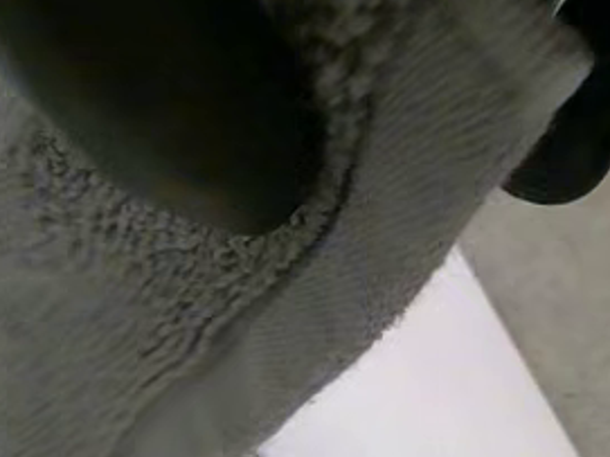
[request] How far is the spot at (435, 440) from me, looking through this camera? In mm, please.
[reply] 553
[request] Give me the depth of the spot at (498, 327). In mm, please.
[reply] 705
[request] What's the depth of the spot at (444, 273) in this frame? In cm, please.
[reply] 69.2
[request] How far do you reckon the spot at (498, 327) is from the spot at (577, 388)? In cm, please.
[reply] 8.0
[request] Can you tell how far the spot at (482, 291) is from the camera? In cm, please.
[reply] 72.3
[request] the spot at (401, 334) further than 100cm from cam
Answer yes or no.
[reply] no
